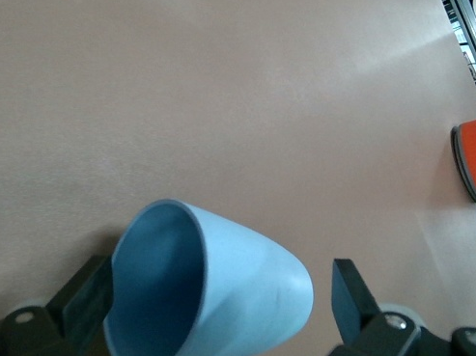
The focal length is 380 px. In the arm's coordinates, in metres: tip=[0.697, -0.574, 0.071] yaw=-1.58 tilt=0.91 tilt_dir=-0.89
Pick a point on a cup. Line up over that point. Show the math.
Cup: pixel (224, 298)
Going straight down, the gripper lands at: (222, 279)
Gap right in the image ≈ -0.011 m
Gap up in the image ≈ -0.008 m
Image right, in the arm's axes = (cos(yaw), sin(yaw)) = (cos(-1.58), sin(-1.58)) = (-0.009, -1.000)
Image up, in the arm's axes = (-sin(yaw), cos(yaw)) = (1.000, -0.009)
Move = gap right × image right + gap up × image up = -0.011 × (-0.009, -1.000) + (-0.008) × (1.000, -0.009) = (-0.008, 0.011) m
New position = tip + move = (0.697, -0.574) + (-0.008, 0.011) = (0.689, -0.563) m
Length of the move = √((-0.008)² + 0.011²) = 0.014 m
Lined up before the move (within 0.02 m)? 0.014 < 0.02, so yes
